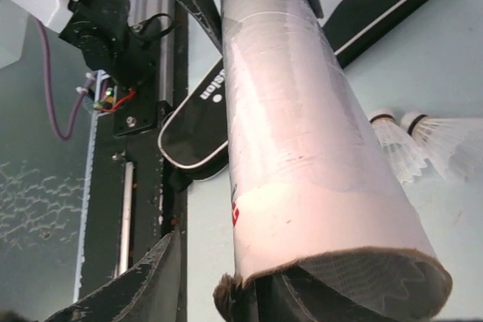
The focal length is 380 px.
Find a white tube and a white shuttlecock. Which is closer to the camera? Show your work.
White tube: at (327, 218), depth ≈ 10.4 cm
White shuttlecock: at (456, 140), depth ≈ 31.7 cm
Depths: 10.4 < 31.7
Answer: white tube
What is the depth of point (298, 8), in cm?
20.4
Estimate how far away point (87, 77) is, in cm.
61.3
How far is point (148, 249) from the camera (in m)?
0.463
